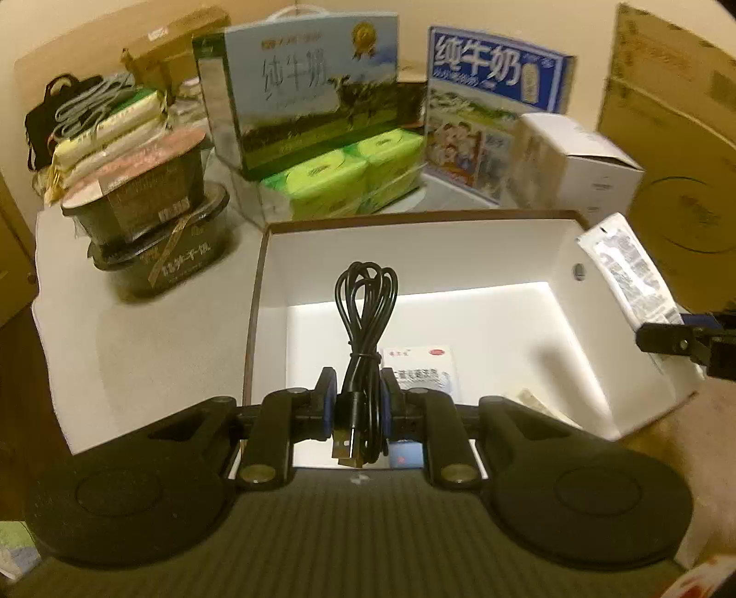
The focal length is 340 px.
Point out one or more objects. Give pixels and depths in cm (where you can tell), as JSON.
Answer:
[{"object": "small white carton", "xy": [428, 369], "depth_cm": 29.1}, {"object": "box stand milk cartons", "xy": [308, 93], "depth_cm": 38.6}, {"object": "coiled black USB cable", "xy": [365, 313]}, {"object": "tube", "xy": [629, 271], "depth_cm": 17.6}]

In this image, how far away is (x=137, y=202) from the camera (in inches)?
12.84

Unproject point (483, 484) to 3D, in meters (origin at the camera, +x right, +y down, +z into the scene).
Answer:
(0.025, 0.038, 0.057)

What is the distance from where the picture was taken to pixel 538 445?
0.210 feet

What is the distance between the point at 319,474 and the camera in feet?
0.200

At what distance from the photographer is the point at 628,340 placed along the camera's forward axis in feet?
0.856

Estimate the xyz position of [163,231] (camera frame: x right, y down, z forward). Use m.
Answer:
(-0.243, -0.075, 0.373)

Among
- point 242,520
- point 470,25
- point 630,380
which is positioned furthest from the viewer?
point 470,25

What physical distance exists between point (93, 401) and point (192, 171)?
0.305 meters

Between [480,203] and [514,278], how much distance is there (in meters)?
0.199

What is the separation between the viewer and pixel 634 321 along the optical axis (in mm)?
167

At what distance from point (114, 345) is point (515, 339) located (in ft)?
1.593

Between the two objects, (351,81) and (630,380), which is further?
(351,81)

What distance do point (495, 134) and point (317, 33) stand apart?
30.6cm

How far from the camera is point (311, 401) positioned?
10.8 centimetres

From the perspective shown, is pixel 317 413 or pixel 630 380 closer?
pixel 317 413

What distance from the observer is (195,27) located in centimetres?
86.8

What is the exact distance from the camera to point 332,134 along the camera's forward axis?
45.2cm
